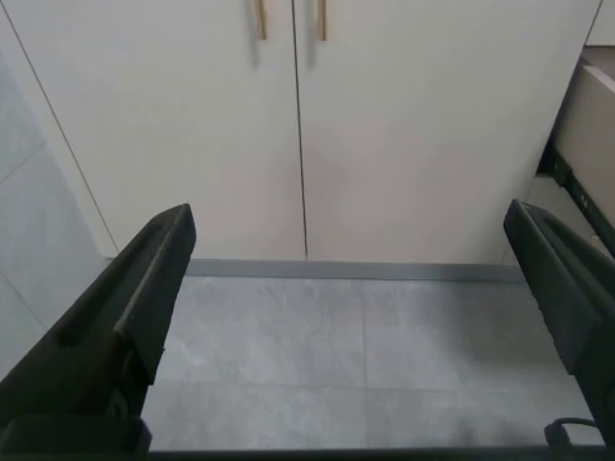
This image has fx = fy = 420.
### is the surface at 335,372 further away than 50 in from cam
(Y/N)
N

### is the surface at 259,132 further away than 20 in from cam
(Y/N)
Y

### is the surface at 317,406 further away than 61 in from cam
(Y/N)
N

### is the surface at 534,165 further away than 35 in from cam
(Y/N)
N

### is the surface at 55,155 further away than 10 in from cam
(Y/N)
Y

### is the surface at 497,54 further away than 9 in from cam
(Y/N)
Y

